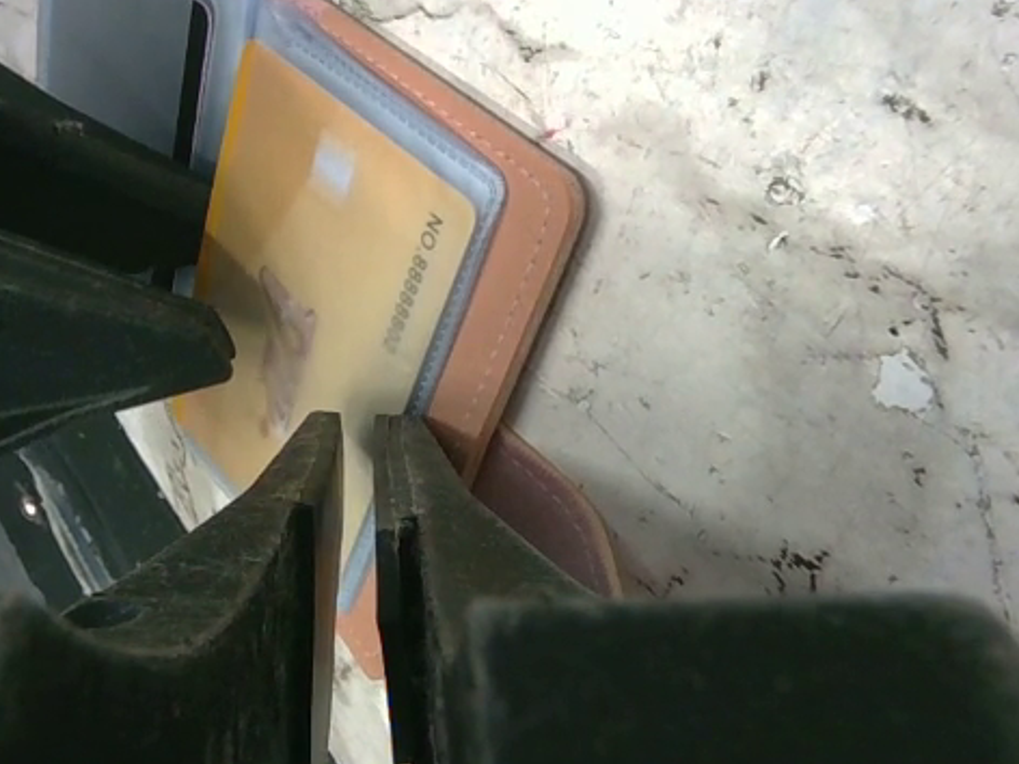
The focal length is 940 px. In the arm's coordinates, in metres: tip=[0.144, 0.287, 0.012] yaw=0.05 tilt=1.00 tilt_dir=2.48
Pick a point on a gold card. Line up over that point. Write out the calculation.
Gold card: at (342, 223)
Spot straight below the gripper: (412, 414)
Offset right in the image ≈ -0.009 m
Offset up in the image ≈ 0.032 m
Image right, in the arm's axes = (cos(yaw), sin(yaw)) = (cos(0.05), sin(0.05)) = (0.999, 0.050)
Image up, in the arm's axes = (-sin(yaw), cos(yaw)) = (-0.050, 0.999)
Move = offset right × image right + offset up × image up = -0.009 × (0.999, 0.050) + 0.032 × (-0.050, 0.999) = (-0.011, 0.032) m
Goal = tip + move = (0.144, 0.287) + (-0.011, 0.032) = (0.133, 0.319) m
Length of the move = √((-0.011)² + 0.032²) = 0.034 m
Lined up before the move (within 0.02 m)? 0.034 ≥ 0.02, so no
